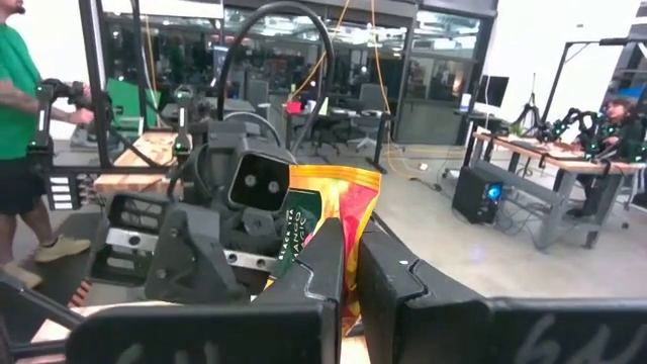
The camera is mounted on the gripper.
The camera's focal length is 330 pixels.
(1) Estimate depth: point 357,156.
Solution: The camera is 539 centimeters from point 357,156.
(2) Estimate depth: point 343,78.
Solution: The camera is 515 centimeters from point 343,78.
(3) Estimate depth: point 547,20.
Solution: The camera is 427 centimeters from point 547,20.
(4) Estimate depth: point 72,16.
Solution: The camera is 320 centimeters from point 72,16.
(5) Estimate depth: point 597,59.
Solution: The camera is 356 centimeters from point 597,59.
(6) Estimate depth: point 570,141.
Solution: The camera is 334 centimeters from point 570,141.
